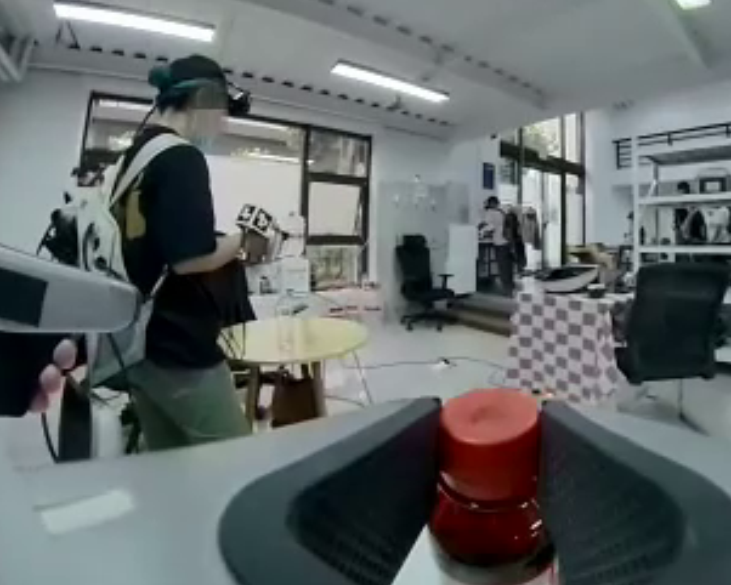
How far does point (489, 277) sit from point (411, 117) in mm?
2831

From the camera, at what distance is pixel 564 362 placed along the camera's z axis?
1.825 meters

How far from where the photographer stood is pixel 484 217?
17.488ft

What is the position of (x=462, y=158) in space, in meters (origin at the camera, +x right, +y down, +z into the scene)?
(1.486, -2.145, 5.443)

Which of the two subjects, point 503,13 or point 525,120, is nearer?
point 503,13

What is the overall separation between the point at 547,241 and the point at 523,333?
382.7 centimetres

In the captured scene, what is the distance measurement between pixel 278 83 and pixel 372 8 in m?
2.065

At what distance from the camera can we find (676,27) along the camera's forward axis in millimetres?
1541

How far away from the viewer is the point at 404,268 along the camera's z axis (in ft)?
15.103

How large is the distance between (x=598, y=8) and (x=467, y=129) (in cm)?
305.4

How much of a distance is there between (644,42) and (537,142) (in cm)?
275.3

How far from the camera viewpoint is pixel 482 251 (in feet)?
18.349

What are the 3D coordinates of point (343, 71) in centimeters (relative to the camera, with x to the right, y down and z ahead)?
(-29.3, -192.2, 295.5)

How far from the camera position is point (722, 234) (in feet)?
10.351

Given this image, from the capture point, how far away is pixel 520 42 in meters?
2.597

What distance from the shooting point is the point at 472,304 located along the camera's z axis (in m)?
4.721

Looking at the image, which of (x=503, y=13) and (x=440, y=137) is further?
(x=440, y=137)

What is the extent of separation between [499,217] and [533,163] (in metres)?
1.056

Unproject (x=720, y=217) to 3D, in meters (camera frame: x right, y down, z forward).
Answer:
(4.491, -0.827, 3.147)

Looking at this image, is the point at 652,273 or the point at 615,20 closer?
the point at 652,273

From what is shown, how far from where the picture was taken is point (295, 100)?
432.9 cm

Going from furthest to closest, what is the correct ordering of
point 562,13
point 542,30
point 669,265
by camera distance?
point 542,30 > point 562,13 > point 669,265

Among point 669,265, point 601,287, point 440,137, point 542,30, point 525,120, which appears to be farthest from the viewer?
point 440,137
